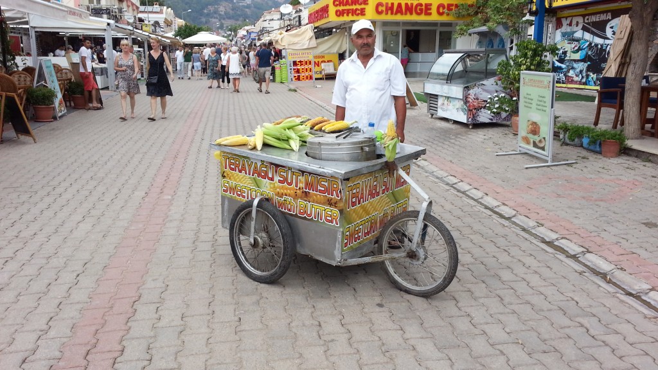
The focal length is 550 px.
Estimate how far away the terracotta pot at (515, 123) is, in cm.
1033.6
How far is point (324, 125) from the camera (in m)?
4.64
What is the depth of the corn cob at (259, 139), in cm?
424.0
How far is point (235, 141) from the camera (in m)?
4.35
